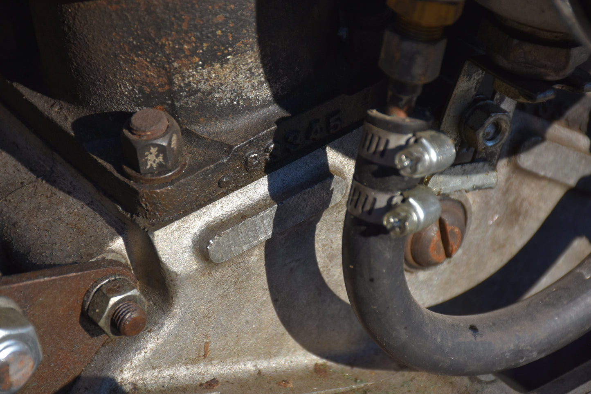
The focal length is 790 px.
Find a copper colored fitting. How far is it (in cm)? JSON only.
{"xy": [438, 237], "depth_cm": 26.3}
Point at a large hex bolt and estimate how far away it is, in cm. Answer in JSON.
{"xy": [152, 147], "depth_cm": 20.7}
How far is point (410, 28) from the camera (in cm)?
19.0
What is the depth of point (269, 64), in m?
0.226
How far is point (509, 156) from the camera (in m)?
0.287
